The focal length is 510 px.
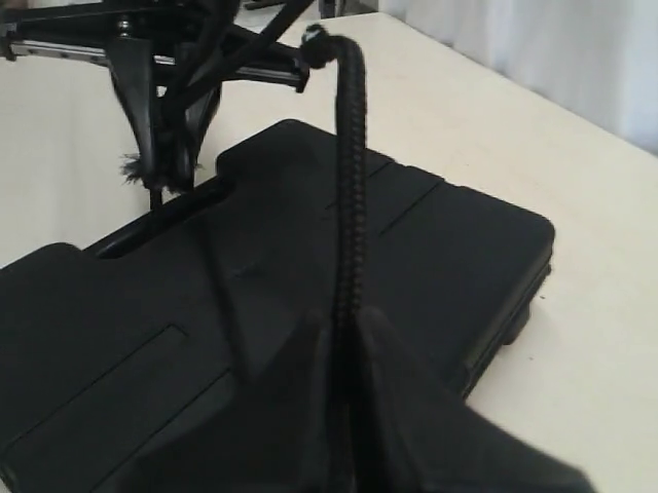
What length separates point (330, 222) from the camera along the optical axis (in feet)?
0.970

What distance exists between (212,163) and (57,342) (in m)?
0.259

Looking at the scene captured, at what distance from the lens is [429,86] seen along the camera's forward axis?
613 millimetres

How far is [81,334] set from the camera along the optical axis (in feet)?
0.764

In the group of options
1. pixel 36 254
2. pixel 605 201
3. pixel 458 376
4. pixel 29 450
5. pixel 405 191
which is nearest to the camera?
pixel 29 450

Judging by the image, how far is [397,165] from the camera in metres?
0.343

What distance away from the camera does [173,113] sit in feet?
0.825

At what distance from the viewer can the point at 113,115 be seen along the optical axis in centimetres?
53.3

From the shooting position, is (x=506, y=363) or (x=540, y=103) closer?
(x=506, y=363)

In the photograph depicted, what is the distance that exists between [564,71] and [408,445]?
23.21 inches

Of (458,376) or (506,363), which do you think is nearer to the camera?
(458,376)

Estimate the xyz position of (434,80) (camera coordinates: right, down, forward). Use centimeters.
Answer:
(13.2, -18.0, 63.1)

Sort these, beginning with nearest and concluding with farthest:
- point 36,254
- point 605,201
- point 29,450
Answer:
point 29,450, point 36,254, point 605,201

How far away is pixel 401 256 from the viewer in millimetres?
274

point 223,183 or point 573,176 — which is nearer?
point 223,183

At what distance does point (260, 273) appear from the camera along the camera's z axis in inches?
10.35

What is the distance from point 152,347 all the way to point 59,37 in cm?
16.3

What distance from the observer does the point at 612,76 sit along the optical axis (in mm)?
510

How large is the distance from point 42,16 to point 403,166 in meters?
0.221

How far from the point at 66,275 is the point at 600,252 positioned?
13.82 inches

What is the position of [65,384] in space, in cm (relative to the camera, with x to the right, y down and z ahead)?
(-10.9, 6.6, 21.2)

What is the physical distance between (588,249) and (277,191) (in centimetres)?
23.4

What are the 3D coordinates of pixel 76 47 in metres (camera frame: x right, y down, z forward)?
(-0.129, -0.091, 0.261)
